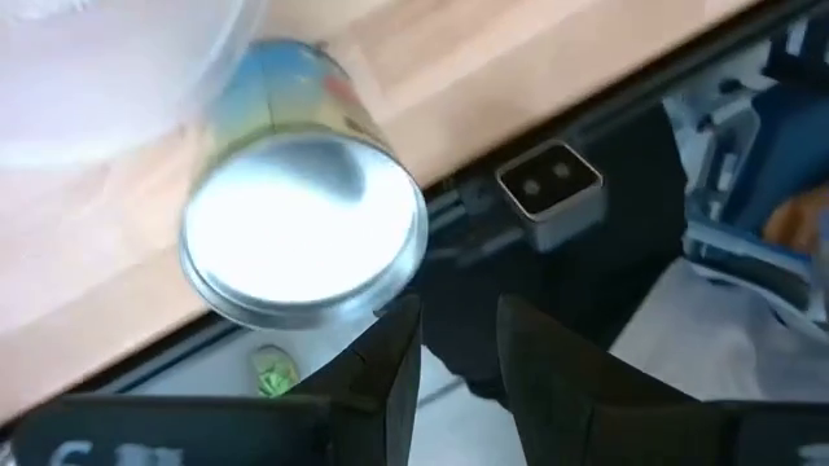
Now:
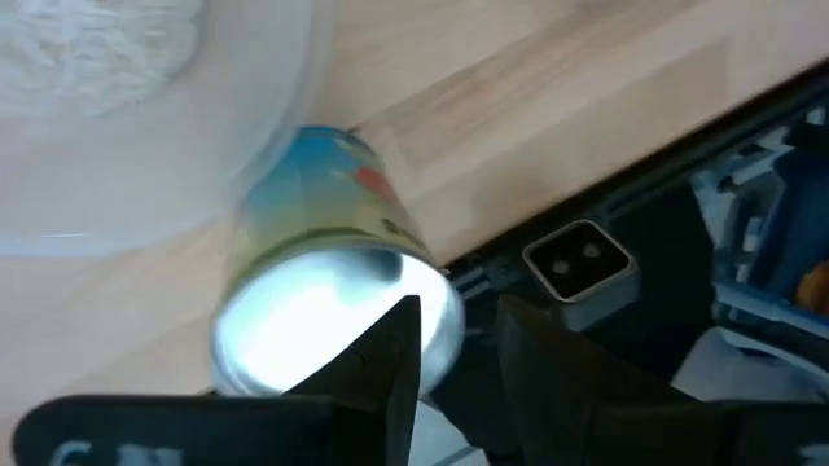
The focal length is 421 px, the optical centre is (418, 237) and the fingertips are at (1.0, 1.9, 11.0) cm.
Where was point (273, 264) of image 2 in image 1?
[237, 157]
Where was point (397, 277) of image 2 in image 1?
[361, 180]
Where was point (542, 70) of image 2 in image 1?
out of view
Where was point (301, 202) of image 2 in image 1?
[264, 101]
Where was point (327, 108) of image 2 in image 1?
[290, 19]
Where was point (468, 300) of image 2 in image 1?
[442, 227]
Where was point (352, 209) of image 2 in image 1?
[316, 107]
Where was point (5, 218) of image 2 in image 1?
out of view
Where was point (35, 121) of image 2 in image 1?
out of view
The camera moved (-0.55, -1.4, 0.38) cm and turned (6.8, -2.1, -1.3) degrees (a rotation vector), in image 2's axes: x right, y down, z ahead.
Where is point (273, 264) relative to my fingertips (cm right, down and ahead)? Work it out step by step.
Same point in image 1: (237, 157)
Lens distortion: small
Without the rotation = (237, 157) rotated by (-6.8, 2.1, 1.3) degrees = (259, 205)
Disparity in y = 205 - 264 = -59 px
Pixels from centre = 205 - 237 = -32 px
Depth = (focal length * move down - pixels from centre * move ahead) / disparity = (421 * (-1.4) - (-32) * 0.38) / (-59) = (-589.4 - (-12.16)) / (-59) = -577.24 / (-59) = 9.8 cm
Right of the camera = (x - centre x) * depth / focal length = (273 - 418) * 9.8 / 421 = -3.4 cm
Down from the camera = (y - centre y) * depth / focal length = (264 - 237) * 9.8 / 421 = 0.6 cm
Offset = (right, down, depth) - fingertips = (-3.4, 0.6, 9.8) - (1.0, 1.9, 11.0) = (-4.4, -1.3, -1.2) cm
Would the fingertips close on that exact spot? maybe
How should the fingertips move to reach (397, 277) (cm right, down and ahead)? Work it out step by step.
Same point in image 1: (361, 180)
Lens distortion: small
Without the rotation = (361, 180) rotated by (-6.8, 2.1, 1.3) degrees = (378, 229)
Disparity in y = 229 - 277 = -48 px
Pixels from centre = 229 - 237 = -8 px
Depth = (focal length * move down - pixels from centre * move ahead) / disparity = (421 * (-1.4) - (-8) * 0.38) / (-48) = (-589.4 - (-3.04)) / (-48) = -586.36 / (-48) = 12.2 cm
Right of the camera = (x - centre x) * depth / focal length = (397 - 418) * 12.2 / 421 = -0.6 cm
Down from the camera = (y - centre y) * depth / focal length = (277 - 237) * 12.2 / 421 = 1.2 cm
Offset = (right, down, depth) - fingertips = (-0.6, 1.2, 12.2) - (1.0, 1.9, 11.0) = (-1.6, -0.7, 1.2) cm
Would the fingertips close on that exact spot? maybe
